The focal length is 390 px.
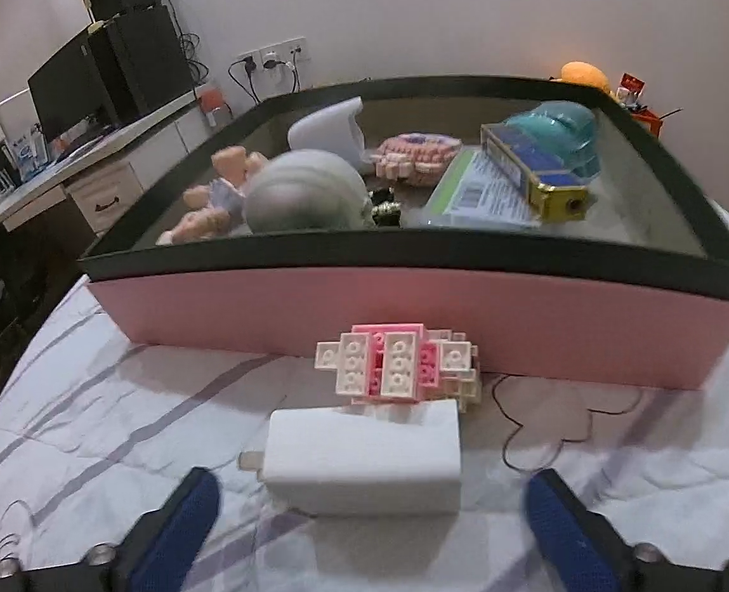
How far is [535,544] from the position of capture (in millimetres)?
86

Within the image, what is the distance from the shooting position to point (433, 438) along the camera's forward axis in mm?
83

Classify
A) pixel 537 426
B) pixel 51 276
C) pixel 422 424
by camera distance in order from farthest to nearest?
pixel 51 276 > pixel 537 426 > pixel 422 424

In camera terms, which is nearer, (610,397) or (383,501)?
(383,501)

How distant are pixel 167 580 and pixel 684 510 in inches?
5.85

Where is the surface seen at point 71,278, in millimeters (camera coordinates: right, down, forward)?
(-1736, -189, 1861)

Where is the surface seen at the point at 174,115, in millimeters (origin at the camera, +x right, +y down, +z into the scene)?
(-582, -588, 1031)

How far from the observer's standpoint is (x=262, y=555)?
0.097 m

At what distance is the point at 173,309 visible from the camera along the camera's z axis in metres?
0.157

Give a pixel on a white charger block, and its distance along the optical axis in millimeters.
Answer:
[363,460], 84 millimeters

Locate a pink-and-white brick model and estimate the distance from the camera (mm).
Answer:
[401, 365], 89 mm

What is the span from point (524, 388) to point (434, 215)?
7.4 centimetres

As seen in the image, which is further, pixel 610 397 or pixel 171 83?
pixel 171 83

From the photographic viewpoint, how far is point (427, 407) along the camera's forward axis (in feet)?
0.293

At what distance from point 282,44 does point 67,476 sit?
1323 millimetres

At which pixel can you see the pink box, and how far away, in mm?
(590, 328), 107 mm

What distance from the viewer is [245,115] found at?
0.939ft

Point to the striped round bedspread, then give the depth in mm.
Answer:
[664, 502], 82 mm

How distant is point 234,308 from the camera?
145 mm

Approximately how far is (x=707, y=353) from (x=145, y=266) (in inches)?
8.50

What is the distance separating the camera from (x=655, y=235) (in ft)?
0.500
